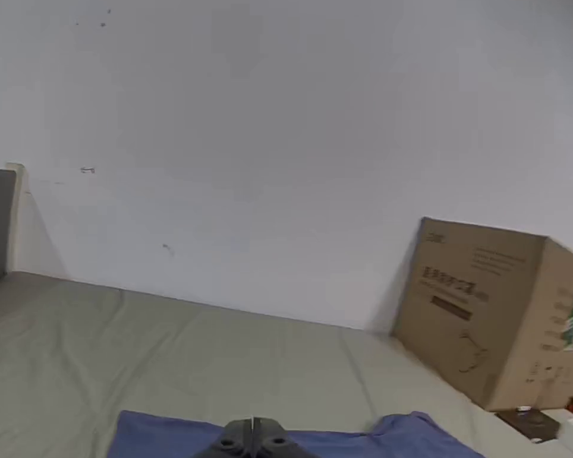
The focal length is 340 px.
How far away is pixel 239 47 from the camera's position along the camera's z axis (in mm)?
1124

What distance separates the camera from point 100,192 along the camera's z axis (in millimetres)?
1052

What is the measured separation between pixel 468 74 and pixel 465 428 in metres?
1.415

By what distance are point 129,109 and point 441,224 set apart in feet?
3.940

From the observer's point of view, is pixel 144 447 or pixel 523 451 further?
pixel 523 451

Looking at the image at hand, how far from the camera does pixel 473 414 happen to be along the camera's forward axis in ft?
2.319

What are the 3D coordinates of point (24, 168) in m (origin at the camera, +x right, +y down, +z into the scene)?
(-0.927, -0.260, 0.970)

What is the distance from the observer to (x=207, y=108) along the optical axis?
3.663 feet

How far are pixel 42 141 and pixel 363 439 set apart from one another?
4.330 feet

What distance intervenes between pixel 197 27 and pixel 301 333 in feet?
3.771

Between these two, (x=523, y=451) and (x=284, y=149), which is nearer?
(x=523, y=451)

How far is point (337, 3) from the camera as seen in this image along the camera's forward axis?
3.903 feet

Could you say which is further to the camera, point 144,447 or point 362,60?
point 362,60

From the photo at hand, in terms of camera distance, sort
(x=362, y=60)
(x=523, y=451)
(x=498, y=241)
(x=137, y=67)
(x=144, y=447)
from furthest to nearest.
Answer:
(x=362, y=60) → (x=137, y=67) → (x=498, y=241) → (x=523, y=451) → (x=144, y=447)

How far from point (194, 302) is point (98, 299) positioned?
0.341m

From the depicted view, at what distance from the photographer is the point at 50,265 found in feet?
3.339

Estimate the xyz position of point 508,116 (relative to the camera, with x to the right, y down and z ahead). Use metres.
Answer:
(1.074, -0.580, 1.383)

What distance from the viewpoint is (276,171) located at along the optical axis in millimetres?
1184

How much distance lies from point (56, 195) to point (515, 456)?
1.545 metres

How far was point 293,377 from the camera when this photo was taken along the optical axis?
0.729 metres

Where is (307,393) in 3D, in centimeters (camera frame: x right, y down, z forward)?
(5.1, 34.8, 66.1)

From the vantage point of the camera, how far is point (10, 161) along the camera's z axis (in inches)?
37.54

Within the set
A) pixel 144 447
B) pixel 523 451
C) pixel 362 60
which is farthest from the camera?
pixel 362 60
